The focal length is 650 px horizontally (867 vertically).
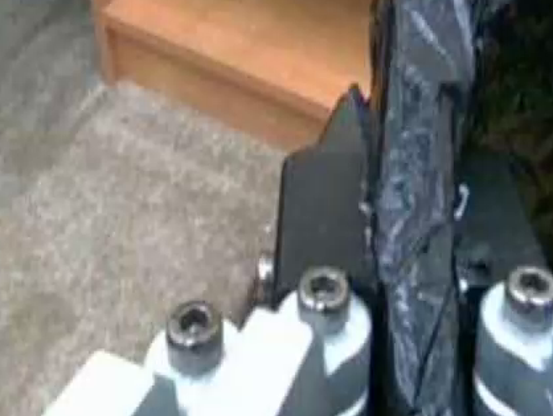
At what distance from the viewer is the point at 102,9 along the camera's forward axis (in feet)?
2.08

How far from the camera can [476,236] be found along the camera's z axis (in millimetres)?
105

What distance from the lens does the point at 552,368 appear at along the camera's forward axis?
85mm

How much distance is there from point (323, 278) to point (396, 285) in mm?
11

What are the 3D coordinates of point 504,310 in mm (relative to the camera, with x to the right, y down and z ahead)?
(33, 11, 91)

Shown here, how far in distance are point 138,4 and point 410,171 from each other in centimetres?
57.9

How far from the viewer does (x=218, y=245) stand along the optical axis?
561mm

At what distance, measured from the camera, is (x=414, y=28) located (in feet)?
0.34

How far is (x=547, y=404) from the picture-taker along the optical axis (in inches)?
3.39

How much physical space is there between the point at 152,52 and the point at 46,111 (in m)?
0.12

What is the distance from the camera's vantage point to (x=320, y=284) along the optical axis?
0.323 feet

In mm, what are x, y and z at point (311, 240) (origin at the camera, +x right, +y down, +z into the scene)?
(6, 4, 107)

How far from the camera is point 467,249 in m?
0.10

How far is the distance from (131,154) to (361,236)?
0.54 meters

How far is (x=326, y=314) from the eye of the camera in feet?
0.31

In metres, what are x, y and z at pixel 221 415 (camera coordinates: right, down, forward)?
(-0.006, 0.018, 0.077)

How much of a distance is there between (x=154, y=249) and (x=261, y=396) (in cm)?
48.9
